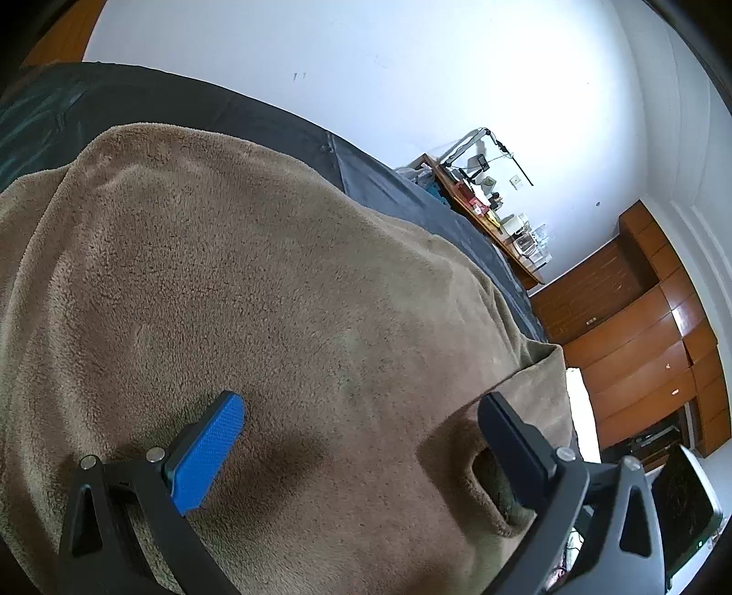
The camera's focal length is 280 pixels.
Can you tell how far the spot at pixel [414, 181] is from the camera?
A) 6.51m
B) 3.14m
C) 1.51m
D) 0.73m
C) 1.51m
The spot at pixel [384, 162] — depth?
A) 1.58m
B) 2.83m
A) 1.58m
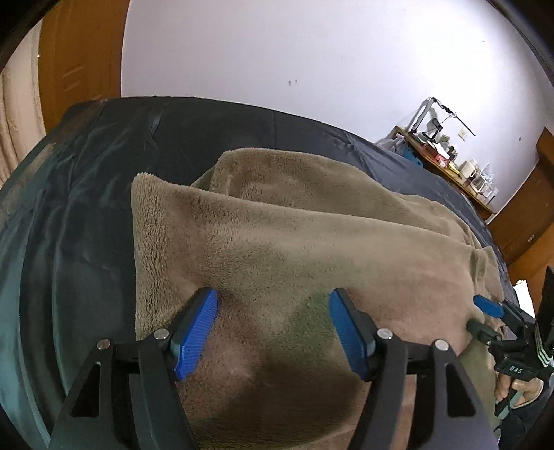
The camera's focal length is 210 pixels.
Can you tell how far the spot at pixel [276, 233] is from the camera?
A) 0.06m
B) 0.14m
B) 0.14m
The spot at pixel [414, 170] — depth?
A) 0.40m
B) 0.66m
A) 0.40m
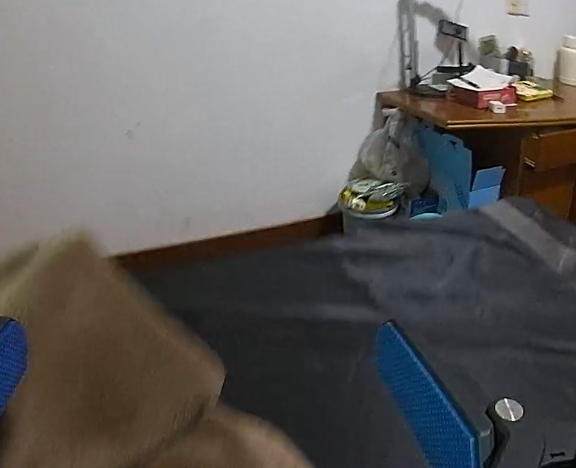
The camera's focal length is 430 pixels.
Can you tell how far the spot at pixel [266, 70] is from the camera?
A) 5.85m
B) 2.86m
C) 1.40m
C) 1.40m
The spot at pixel [151, 215] — depth?
A) 2.13m
B) 1.07m
C) 1.51m
C) 1.51m
